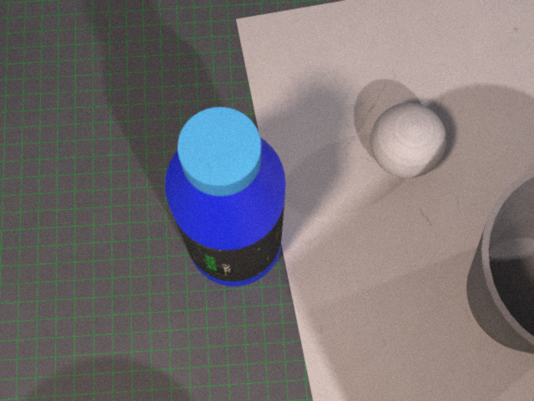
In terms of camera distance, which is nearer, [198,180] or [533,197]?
[198,180]

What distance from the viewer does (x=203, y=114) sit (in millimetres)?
292

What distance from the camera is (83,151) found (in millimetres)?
445

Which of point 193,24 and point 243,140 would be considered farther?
point 193,24

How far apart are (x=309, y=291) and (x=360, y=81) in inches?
4.87

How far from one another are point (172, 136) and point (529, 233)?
19.9cm

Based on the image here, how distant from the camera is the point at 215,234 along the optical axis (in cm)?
32.2

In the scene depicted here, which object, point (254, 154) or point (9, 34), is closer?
point (254, 154)

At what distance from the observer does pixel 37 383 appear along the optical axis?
0.410 meters

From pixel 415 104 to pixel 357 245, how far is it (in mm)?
80

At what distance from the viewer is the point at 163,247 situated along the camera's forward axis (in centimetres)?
43.0

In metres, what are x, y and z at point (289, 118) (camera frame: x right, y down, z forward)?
(0.012, -0.046, 0.450)

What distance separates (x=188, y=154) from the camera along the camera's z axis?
0.288m

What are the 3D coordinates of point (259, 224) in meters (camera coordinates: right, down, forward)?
(-0.003, 0.010, 0.324)

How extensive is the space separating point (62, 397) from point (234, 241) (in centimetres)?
14.9

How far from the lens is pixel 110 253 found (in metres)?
0.429

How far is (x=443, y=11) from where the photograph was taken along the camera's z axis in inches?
18.46
